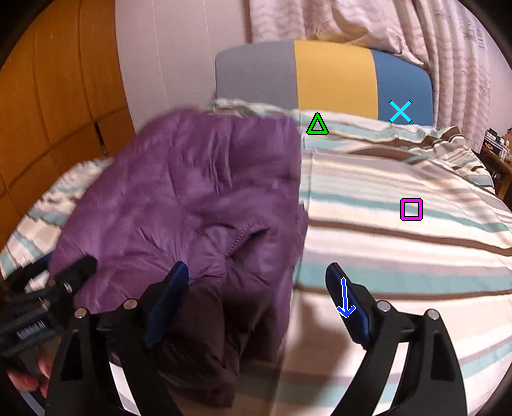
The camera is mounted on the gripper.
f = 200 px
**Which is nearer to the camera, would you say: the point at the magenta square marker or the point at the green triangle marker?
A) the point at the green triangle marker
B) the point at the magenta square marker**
B

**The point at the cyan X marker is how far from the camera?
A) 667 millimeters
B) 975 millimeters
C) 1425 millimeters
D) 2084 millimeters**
A

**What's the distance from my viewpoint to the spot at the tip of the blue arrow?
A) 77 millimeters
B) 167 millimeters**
A

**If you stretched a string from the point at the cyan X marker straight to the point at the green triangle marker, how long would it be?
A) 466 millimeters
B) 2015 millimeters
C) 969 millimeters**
A

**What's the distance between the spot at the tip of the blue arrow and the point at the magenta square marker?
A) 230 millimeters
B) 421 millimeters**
A

